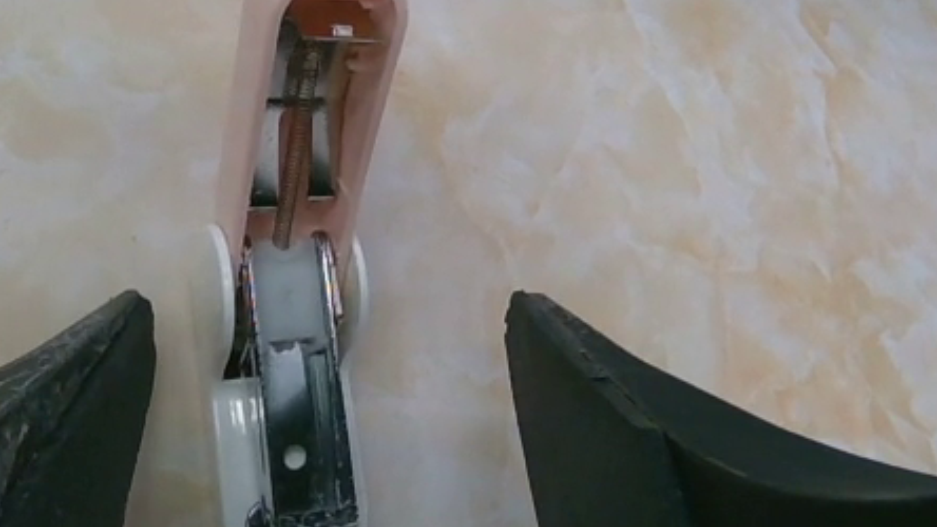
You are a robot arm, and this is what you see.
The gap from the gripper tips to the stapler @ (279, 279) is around 0.5 inches.
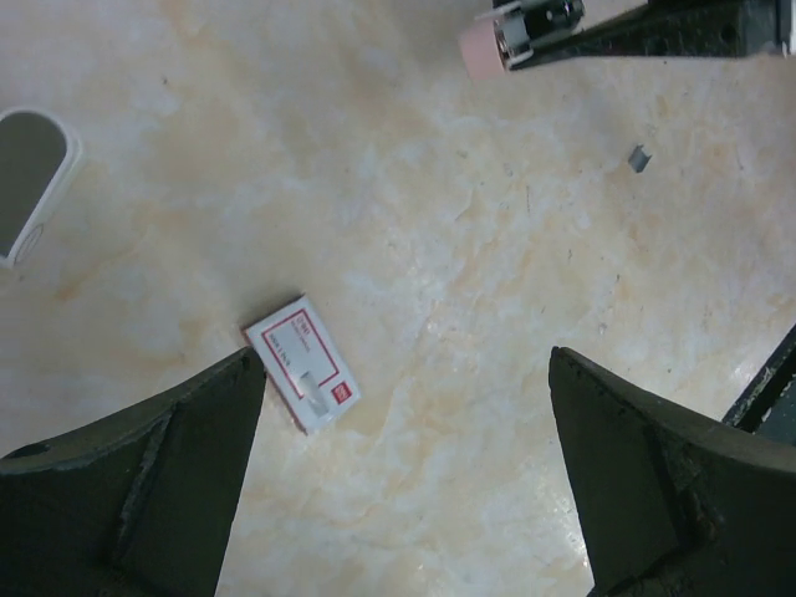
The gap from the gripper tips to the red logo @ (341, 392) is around 5.3 inches.
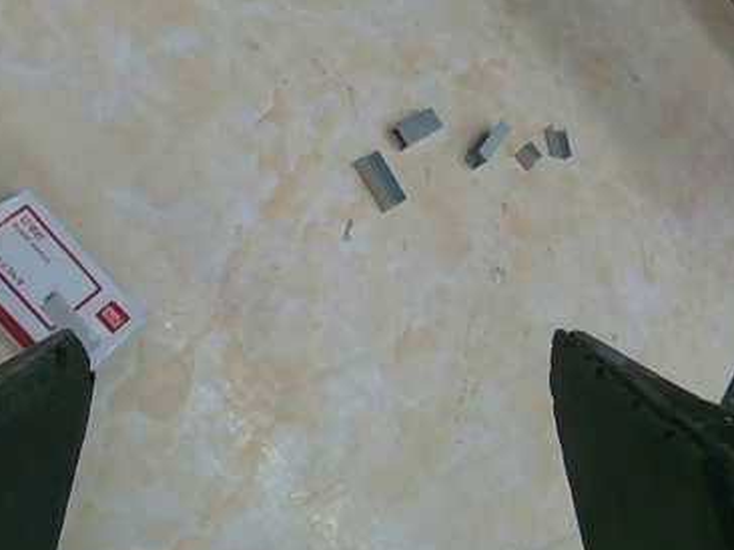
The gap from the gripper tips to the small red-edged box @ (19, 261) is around 6.8 inches.
